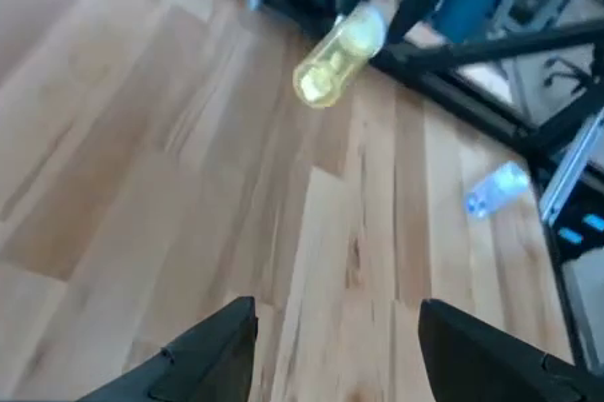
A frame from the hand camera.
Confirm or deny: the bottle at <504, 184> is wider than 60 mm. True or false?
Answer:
false
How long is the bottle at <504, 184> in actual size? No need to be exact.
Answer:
66 mm
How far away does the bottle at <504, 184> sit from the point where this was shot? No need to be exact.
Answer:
431 mm
